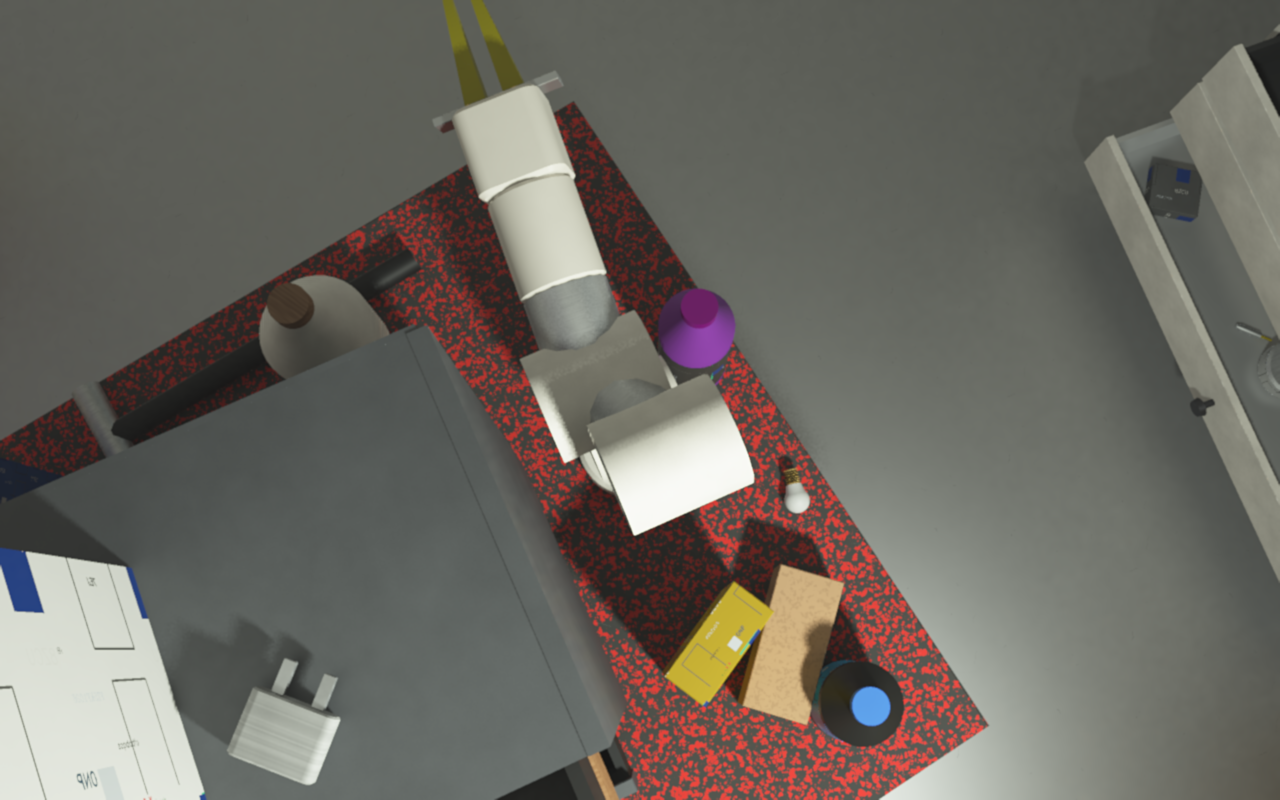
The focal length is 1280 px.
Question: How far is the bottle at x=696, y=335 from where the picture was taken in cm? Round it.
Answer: ~105 centimeters

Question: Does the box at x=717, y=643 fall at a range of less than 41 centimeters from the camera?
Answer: no

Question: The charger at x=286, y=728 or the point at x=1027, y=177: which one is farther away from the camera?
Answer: the point at x=1027, y=177

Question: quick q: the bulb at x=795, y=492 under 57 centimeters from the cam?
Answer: no

